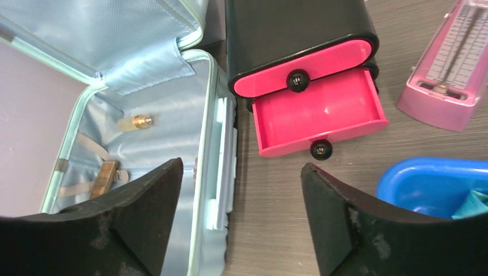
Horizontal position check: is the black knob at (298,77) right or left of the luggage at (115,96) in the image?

right

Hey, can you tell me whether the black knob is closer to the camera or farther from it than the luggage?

closer

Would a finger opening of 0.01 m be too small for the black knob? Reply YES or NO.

YES.

